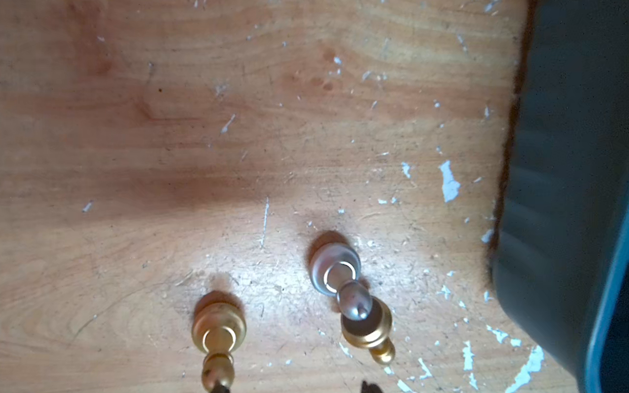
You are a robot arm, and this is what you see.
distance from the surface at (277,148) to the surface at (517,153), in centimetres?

Estimated: 11.2 cm.

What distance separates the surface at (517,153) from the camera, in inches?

Looks like 6.4 in.

